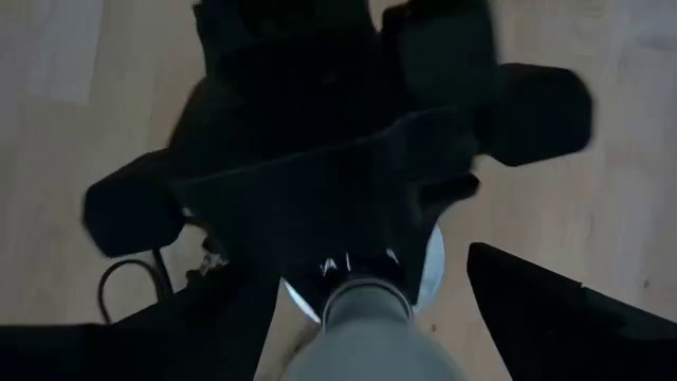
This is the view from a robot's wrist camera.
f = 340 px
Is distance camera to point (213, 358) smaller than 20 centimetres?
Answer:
Yes.
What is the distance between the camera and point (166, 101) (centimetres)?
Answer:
24 centimetres.
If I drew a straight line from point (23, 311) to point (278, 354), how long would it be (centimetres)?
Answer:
18 centimetres.
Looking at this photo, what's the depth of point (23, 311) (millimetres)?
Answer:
243 millimetres.
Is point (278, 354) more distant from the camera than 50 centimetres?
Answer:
No.
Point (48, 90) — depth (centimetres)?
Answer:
24 centimetres.
